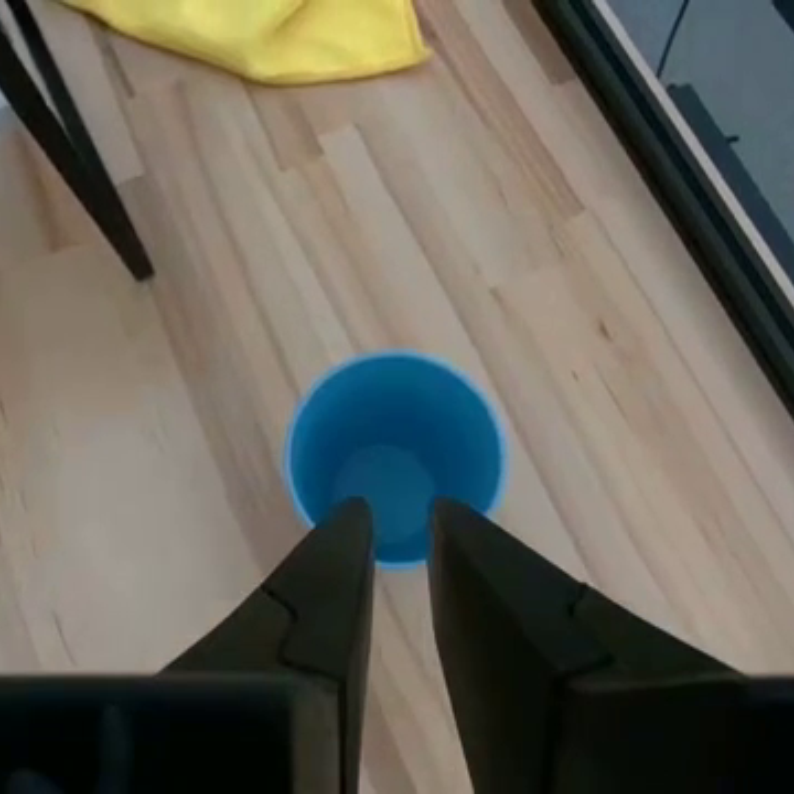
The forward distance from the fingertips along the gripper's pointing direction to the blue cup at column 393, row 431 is 8.6 inches.
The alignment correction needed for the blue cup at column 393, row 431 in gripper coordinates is 0.6 inches to the right and 3.0 inches down.
